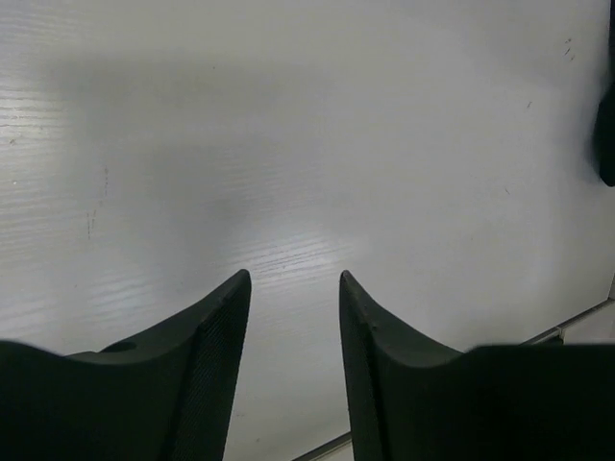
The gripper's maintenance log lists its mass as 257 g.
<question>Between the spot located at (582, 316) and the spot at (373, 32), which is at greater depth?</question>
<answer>the spot located at (582, 316)</answer>
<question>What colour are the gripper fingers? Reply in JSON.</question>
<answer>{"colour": "black"}</answer>
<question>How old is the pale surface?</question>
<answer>Can't tell from the photo</answer>
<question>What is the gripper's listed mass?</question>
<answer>257 g</answer>
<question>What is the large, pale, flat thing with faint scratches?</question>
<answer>A smooth flat surface, perhaps a tabletop</answer>
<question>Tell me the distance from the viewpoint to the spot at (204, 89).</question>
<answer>9.5 inches</answer>
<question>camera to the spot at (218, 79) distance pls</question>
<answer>9.6 inches</answer>
